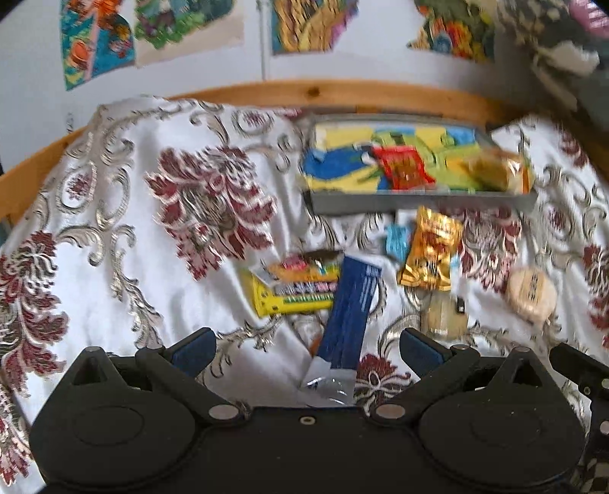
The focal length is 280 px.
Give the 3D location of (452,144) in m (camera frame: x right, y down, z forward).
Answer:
(0.281, -0.227, 0.467)

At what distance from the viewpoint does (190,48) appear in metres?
0.439

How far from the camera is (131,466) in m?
0.035

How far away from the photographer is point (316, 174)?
1.293 feet

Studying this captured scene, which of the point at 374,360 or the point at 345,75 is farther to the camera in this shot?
the point at 345,75

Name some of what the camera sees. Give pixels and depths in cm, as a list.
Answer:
- patterned bedspread (114, 228): 25.5 cm
- small light-blue wrapper (398, 238): 31.7 cm

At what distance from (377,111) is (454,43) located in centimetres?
28.3

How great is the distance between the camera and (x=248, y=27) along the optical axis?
42.5 cm

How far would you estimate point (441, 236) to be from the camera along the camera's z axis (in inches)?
11.90

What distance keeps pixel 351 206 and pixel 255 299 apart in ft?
0.582

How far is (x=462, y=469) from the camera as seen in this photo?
3.7cm

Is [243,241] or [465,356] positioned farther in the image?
[243,241]

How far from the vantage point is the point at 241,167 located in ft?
1.074

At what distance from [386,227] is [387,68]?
0.418 meters

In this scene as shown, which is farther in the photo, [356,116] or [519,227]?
[356,116]

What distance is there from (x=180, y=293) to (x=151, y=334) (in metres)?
0.051

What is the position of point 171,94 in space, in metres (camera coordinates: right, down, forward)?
(-0.305, -0.374, 0.502)

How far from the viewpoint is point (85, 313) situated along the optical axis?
20.6 centimetres
